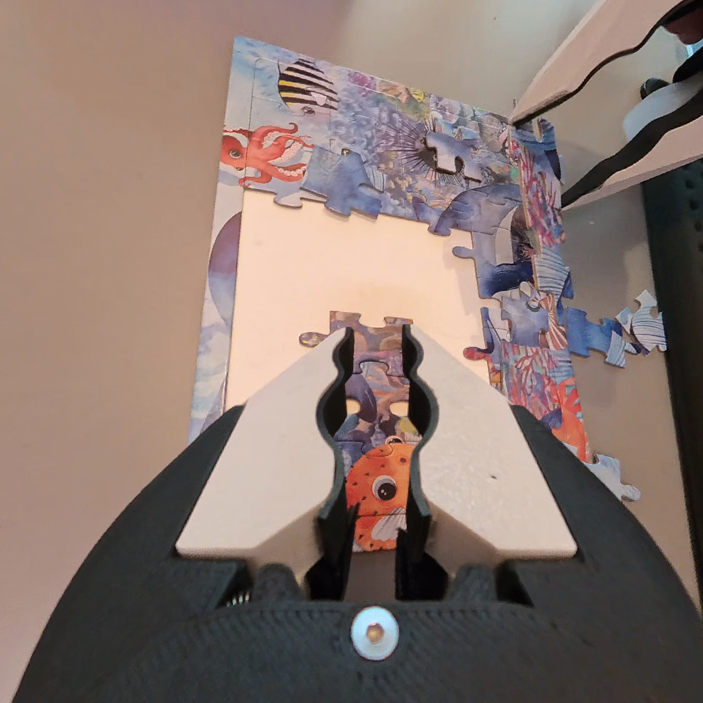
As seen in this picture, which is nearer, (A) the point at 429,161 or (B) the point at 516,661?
(B) the point at 516,661

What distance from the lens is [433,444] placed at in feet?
0.266

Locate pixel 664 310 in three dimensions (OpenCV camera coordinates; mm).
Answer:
(233, -30, 266)

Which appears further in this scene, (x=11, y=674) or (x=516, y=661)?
(x=11, y=674)

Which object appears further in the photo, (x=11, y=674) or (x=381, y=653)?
(x=11, y=674)

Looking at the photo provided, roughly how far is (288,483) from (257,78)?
10.34 inches

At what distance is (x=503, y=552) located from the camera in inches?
2.32

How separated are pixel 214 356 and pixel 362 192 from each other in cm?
13.3

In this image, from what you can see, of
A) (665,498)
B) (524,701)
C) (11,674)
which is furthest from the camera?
(665,498)

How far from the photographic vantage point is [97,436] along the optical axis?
0.519 feet

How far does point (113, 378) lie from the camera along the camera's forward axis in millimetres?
167

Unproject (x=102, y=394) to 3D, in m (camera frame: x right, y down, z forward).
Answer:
(-0.102, 0.018, 0.164)

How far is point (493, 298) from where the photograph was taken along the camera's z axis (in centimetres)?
23.4

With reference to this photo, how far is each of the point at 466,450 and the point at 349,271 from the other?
0.153 meters

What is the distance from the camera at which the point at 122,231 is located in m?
0.191

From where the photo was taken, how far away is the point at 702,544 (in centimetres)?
20.3

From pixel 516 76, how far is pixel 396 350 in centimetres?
28.5

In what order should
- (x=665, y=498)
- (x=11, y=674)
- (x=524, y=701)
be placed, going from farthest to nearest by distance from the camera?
(x=665, y=498) → (x=11, y=674) → (x=524, y=701)

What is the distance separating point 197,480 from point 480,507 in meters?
0.055

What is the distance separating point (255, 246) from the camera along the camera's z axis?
20.6 centimetres

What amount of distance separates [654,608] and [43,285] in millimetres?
224

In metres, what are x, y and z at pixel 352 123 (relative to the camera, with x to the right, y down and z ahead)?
(0.003, -0.147, 0.254)

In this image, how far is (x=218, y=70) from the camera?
24.1cm
